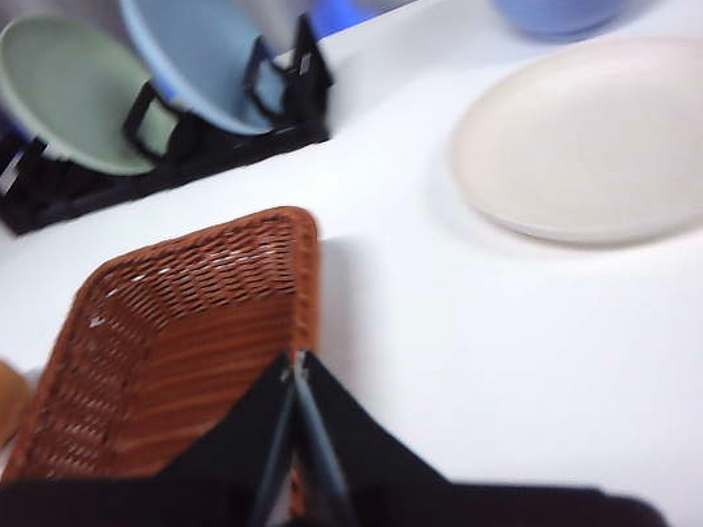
Q: right shift needed to reach the flat white plate at 581,140? Return a boolean.
A: true
Q: The flat white plate at 581,140: still ahead of the fingertips after they advance 100 mm in the direction they face? Return a boolean.
A: true
